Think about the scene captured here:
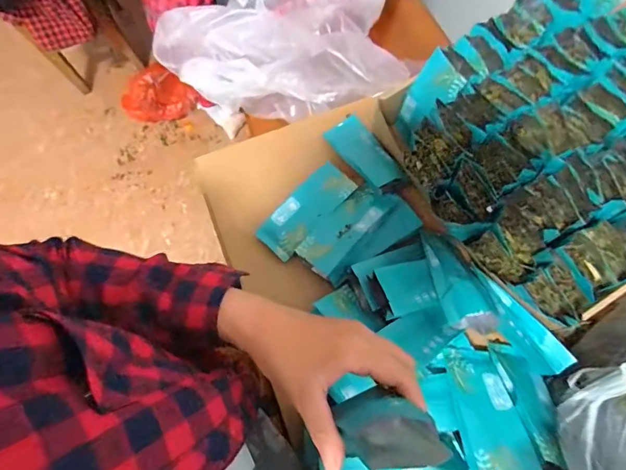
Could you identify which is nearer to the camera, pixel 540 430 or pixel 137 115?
pixel 540 430

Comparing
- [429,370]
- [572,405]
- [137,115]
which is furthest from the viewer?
[137,115]

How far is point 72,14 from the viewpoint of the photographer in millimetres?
1032

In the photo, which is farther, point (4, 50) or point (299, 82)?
point (4, 50)

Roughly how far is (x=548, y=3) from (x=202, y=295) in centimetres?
49.9

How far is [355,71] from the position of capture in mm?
557

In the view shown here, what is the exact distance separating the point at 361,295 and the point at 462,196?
0.15m

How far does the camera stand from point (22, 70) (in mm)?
1393

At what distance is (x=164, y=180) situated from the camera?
49.88 inches

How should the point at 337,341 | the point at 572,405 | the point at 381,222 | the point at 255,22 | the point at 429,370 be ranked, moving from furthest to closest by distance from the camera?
the point at 255,22
the point at 381,222
the point at 429,370
the point at 572,405
the point at 337,341

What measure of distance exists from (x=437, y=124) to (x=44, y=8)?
104.6 centimetres

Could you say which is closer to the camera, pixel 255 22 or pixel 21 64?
pixel 255 22

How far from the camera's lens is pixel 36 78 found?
1.40m

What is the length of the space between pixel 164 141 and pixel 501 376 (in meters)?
1.19

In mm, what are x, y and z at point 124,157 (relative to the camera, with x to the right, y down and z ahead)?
(-582, -240, 1280)

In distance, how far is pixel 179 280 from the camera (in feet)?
1.14

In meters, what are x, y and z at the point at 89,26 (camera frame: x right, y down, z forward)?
(-0.583, -0.544, 1.085)

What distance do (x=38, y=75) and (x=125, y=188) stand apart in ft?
1.82

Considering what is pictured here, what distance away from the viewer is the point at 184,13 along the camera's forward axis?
616 mm

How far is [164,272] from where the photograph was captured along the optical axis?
350 millimetres

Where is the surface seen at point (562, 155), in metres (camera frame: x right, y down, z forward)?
(0.241, -0.077, 0.401)

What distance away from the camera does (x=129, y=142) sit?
1.31 m

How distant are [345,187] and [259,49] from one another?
0.26 m
